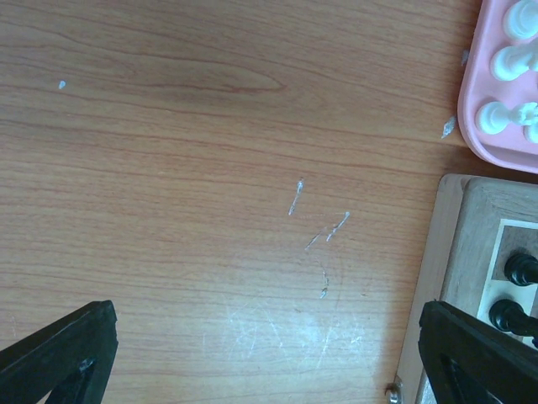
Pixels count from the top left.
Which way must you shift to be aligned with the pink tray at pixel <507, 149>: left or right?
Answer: right
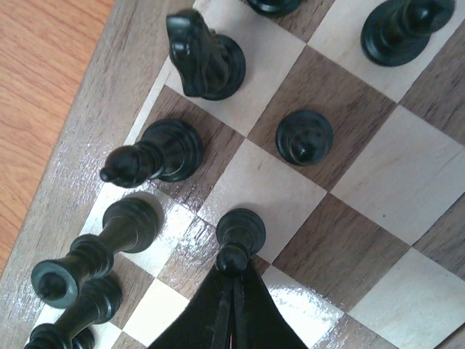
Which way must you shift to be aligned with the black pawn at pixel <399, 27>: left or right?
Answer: right
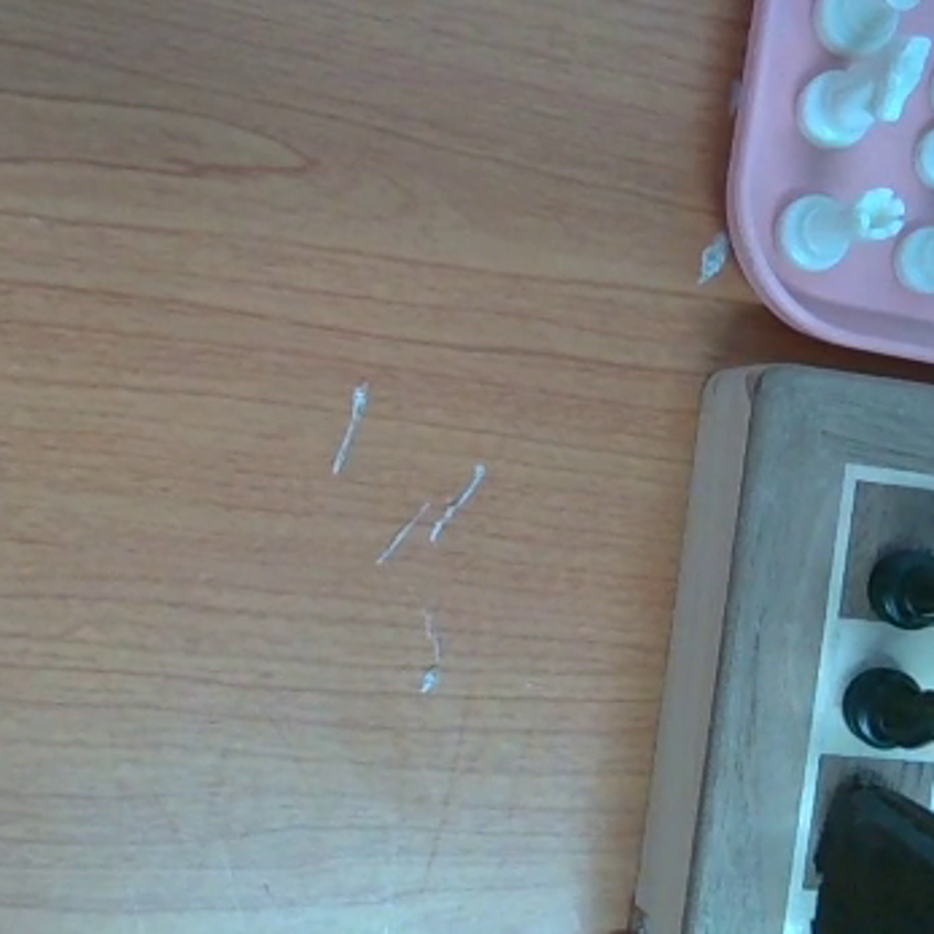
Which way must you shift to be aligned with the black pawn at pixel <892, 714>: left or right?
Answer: right
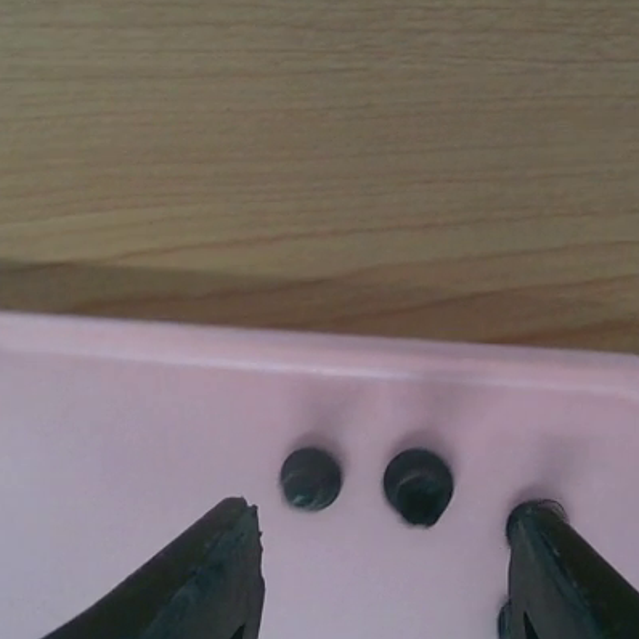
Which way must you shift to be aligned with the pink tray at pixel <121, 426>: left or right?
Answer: left
